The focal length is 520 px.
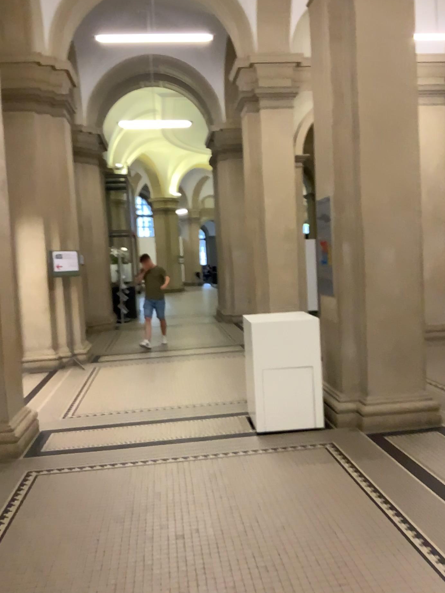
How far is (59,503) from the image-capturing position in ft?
11.2

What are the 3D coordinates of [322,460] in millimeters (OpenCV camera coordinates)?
(753, 1230, 3907)

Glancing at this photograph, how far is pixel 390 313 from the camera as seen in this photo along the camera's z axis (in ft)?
14.9

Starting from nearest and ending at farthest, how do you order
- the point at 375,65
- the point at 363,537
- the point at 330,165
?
the point at 363,537 → the point at 375,65 → the point at 330,165

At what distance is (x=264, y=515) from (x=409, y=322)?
7.50 feet

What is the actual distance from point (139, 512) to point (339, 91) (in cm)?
376

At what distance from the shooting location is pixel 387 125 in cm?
443

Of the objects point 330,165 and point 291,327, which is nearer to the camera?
point 291,327

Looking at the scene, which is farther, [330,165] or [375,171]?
[330,165]

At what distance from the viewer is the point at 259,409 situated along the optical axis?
454 centimetres

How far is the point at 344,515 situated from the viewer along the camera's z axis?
3.06 m

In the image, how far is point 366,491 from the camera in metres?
3.36

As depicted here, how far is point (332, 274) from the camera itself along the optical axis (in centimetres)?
474

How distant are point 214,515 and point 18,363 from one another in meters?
2.44

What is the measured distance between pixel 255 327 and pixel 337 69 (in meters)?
2.40

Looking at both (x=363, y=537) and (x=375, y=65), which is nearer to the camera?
(x=363, y=537)

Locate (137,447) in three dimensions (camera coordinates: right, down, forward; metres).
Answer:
(-0.71, 1.26, 4.33)

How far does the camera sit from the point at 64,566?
269 cm

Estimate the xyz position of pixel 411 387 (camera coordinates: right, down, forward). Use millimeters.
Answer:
(1697, 818, 4653)

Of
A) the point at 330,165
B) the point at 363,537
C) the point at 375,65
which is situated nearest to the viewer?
the point at 363,537

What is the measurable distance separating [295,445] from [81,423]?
1.92 metres

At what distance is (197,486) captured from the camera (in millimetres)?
3561

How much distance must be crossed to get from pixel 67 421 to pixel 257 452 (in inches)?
70.6
